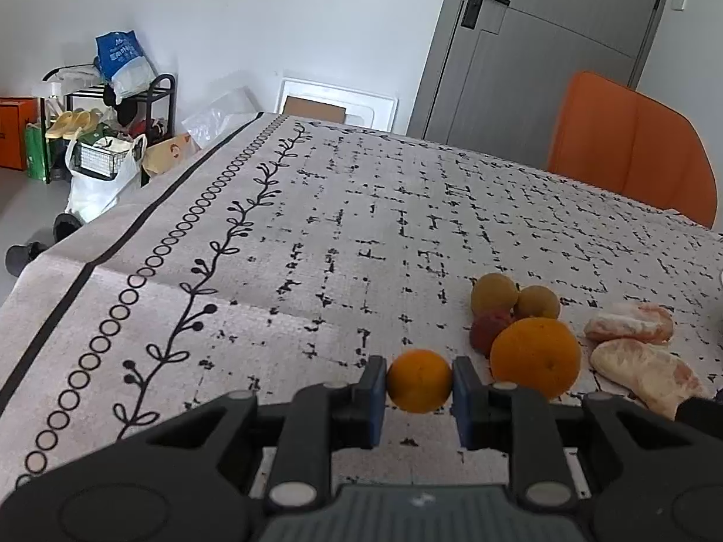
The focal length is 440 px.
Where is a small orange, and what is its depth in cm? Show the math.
Position in the image: (419, 379)
Edges: (419, 349), (419, 414)
Size in pixels = 414 - 349 = 65 px
Actual size ≈ 2.0 cm
Depth = focal length * actual size / size in pixels = 440 * 2.0 / 65 = 13.5 cm
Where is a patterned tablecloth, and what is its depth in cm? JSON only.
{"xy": [321, 247], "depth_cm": 25.9}
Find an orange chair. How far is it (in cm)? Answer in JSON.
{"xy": [632, 153], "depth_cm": 83.7}
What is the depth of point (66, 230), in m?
1.194
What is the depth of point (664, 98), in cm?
142.6
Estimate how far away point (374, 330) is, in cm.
21.5
